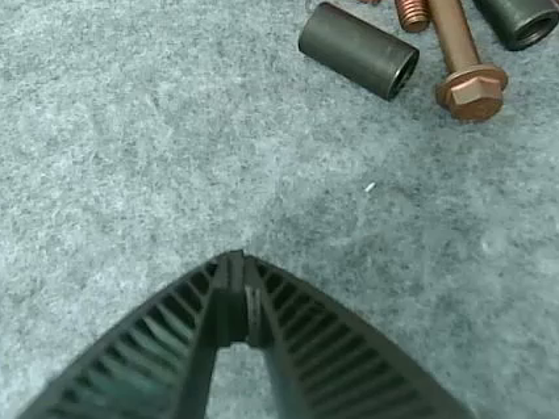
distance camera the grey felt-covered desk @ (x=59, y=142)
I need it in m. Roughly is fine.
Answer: about 0.19 m
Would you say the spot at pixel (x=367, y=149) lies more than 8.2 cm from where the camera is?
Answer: yes
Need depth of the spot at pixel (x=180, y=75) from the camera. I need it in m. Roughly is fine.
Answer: about 0.20 m
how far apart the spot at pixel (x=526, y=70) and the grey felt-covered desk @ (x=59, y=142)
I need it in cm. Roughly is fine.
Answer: about 15 cm
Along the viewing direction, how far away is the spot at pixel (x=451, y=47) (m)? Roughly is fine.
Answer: about 0.18 m
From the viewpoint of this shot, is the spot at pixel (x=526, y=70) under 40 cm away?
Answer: yes
